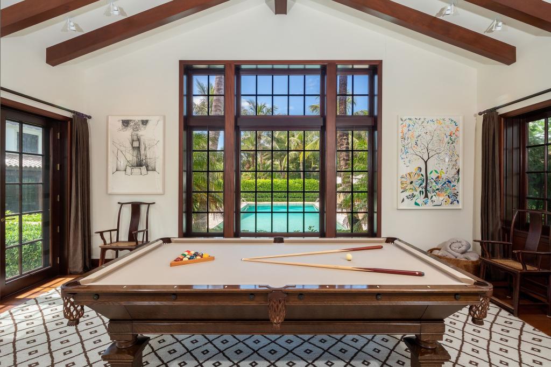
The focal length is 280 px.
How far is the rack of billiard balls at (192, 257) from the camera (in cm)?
212.1
